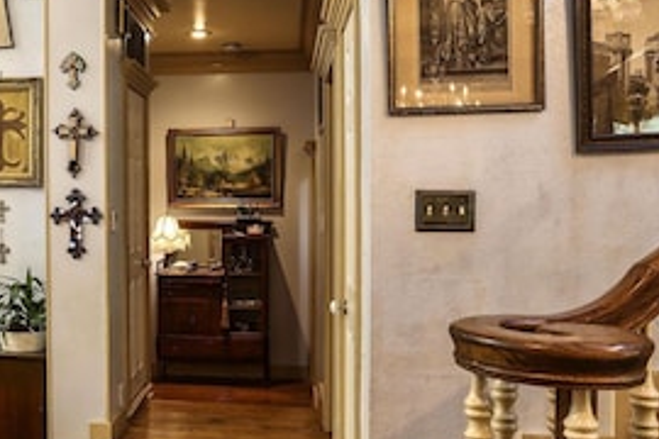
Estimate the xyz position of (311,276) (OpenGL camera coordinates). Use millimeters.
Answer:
(-186, -466, -6059)

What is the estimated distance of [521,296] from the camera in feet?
7.22

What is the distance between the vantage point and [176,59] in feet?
19.9

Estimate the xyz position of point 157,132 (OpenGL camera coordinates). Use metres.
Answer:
(-1.49, 0.75, -6.11)

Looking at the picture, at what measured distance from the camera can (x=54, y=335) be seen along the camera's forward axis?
3.58 metres

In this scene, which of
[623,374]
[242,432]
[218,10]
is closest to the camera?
[623,374]

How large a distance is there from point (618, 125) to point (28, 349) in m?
2.92

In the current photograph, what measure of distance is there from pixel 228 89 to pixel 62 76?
104 inches

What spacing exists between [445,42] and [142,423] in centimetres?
298

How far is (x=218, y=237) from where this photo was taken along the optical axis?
6.05 m

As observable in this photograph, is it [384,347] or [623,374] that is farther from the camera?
[384,347]

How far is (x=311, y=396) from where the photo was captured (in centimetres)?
529

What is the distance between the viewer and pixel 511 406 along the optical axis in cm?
119

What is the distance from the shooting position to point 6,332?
3641 millimetres

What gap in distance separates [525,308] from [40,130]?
8.92 feet

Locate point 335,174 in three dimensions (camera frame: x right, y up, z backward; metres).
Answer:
(0.00, 0.19, -3.14)

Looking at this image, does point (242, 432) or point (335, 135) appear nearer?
point (335, 135)

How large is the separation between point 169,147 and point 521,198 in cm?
434

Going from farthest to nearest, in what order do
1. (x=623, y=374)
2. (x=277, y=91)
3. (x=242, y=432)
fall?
(x=277, y=91) > (x=242, y=432) > (x=623, y=374)

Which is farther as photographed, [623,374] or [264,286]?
[264,286]

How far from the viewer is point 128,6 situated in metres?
4.11

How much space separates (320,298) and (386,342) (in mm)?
2496

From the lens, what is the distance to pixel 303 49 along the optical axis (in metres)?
6.05
